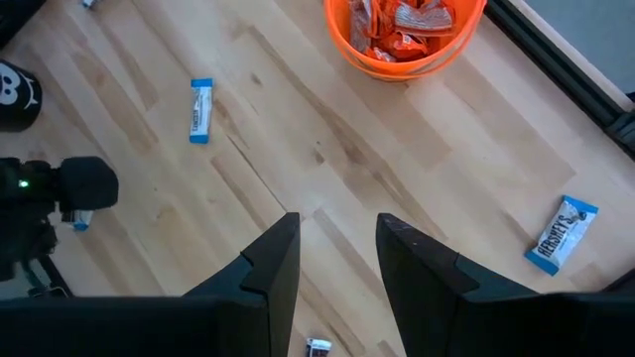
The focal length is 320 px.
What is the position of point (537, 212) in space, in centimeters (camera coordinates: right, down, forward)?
(26.5, 4.1, 38.2)

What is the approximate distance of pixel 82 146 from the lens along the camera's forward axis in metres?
0.520

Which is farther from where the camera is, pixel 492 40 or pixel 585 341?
pixel 492 40

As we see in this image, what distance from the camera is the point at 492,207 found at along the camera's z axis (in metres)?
0.392

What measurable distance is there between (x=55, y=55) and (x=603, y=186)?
820 mm

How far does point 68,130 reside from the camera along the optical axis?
527mm

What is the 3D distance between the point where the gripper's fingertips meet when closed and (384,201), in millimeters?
320

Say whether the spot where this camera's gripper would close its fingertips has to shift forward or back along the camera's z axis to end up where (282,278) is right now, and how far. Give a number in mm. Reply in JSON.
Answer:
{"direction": "back", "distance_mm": 34}

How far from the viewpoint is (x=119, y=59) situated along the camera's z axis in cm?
51.2

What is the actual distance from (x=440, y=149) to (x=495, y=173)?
2.81 inches

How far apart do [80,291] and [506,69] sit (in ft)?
2.283

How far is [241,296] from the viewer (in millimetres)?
58

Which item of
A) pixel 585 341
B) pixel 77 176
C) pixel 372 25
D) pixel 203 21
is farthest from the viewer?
pixel 203 21

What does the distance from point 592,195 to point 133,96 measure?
0.639 metres

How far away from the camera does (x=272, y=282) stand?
6.5cm

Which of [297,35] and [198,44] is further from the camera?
[198,44]

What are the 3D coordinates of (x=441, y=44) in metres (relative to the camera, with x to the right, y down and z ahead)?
(0.139, -0.149, 0.356)

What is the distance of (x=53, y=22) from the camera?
0.542 metres

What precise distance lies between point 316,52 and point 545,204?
348mm

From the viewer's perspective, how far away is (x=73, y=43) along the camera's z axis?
20.94 inches

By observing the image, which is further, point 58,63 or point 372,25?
point 58,63

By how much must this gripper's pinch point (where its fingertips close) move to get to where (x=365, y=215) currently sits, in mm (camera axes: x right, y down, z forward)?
(55, 30, 314)

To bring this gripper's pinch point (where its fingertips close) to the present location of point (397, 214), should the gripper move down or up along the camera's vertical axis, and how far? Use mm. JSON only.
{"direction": "down", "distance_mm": 28}

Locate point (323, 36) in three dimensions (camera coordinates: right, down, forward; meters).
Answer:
(0.012, -0.197, 0.444)

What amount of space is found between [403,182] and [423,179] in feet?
0.082

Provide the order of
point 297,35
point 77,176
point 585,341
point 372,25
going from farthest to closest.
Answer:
1. point 297,35
2. point 77,176
3. point 372,25
4. point 585,341

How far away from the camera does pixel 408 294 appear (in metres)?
0.079
